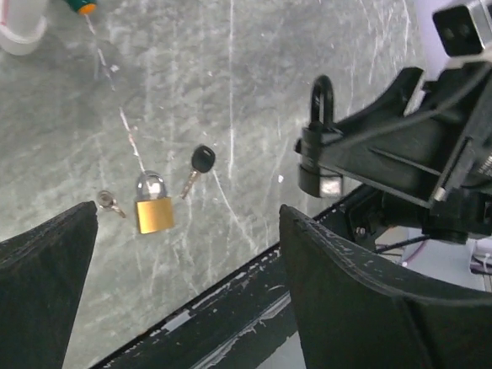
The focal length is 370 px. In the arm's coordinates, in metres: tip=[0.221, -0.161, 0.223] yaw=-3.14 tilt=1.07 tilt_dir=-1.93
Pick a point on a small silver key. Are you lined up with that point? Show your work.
Small silver key: at (106, 200)
Where the gripper would land if lowered straight down: (67, 201)
Gap right in the picture ~ 0.036 m
Gap up in the picture ~ 0.002 m
Picture right, in the arm's axes = (cos(yaw), sin(yaw)) = (cos(-3.14), sin(-3.14)) = (-1.000, -0.002)
Picture up, in the arm's axes = (-sin(yaw), cos(yaw)) = (0.002, -1.000)
Move = gap right * picture right + gap up * picture up = 0.036 * (-1.000, -0.002) + 0.002 * (0.002, -1.000) = (-0.036, -0.002) m
Goal = tip + move = (0.221, -0.161) + (-0.036, -0.002) = (0.185, -0.163) m
Length of the move = sqrt((-0.036)**2 + (-0.002)**2) = 0.036 m
Lined up (within 0.02 m)? 0.036 >= 0.02, so no
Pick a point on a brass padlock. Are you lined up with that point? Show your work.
Brass padlock: at (153, 202)
Where the gripper would land if lowered straight down: (67, 201)
Gap right in the picture ~ 0.081 m
Gap up in the picture ~ 0.000 m
Picture right, in the arm's axes = (cos(yaw), sin(yaw)) = (cos(-3.14), sin(-3.14)) = (-1.000, -0.002)
Picture up, in the arm's axes = (-sin(yaw), cos(yaw)) = (0.002, -1.000)
Move = gap right * picture right + gap up * picture up = 0.081 * (-1.000, -0.002) + 0.000 * (0.002, -1.000) = (-0.081, 0.000) m
Goal = tip + move = (0.221, -0.161) + (-0.081, 0.000) = (0.140, -0.161) m
Length of the move = sqrt((-0.081)**2 + 0.000**2) = 0.081 m
Lined up (within 0.02 m)? 0.081 >= 0.02, so no
